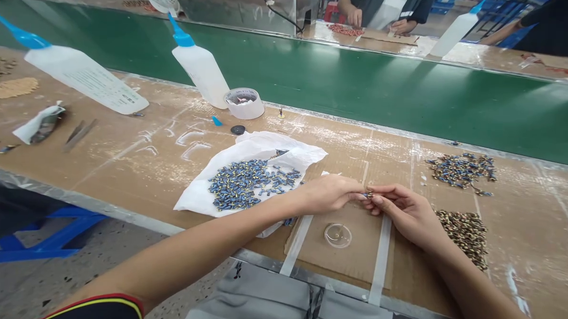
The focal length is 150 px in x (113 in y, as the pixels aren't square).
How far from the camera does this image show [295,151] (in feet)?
1.000

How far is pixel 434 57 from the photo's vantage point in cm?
57.1

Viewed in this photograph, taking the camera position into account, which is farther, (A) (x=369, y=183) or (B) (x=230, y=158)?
(B) (x=230, y=158)

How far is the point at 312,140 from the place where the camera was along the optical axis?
350 millimetres

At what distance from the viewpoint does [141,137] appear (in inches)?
15.29

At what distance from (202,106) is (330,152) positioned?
0.379 m

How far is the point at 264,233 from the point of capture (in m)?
0.254

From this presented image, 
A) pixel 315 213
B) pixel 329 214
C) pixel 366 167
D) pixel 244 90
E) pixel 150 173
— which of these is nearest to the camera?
pixel 315 213

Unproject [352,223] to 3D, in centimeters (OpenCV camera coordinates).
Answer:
(11.8, 14.6, 24.8)

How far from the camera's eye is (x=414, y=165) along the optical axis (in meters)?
0.296

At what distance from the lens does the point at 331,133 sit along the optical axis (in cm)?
35.8

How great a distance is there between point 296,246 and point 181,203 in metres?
0.207

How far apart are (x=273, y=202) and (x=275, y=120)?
0.903 ft

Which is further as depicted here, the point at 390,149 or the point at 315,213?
the point at 390,149

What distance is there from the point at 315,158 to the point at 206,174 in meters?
0.210

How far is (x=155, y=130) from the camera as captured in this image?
1.301 ft

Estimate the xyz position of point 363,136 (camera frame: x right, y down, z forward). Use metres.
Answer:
(0.197, -0.075, 0.348)

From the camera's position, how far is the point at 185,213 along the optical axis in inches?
11.38

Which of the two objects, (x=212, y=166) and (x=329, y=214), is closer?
(x=329, y=214)

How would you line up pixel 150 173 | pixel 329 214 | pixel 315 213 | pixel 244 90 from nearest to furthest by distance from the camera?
pixel 315 213
pixel 329 214
pixel 150 173
pixel 244 90

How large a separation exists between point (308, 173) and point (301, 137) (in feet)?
0.388

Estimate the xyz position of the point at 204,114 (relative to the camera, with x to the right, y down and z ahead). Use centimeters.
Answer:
(-20.3, -15.5, 42.0)

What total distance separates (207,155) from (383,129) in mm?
431
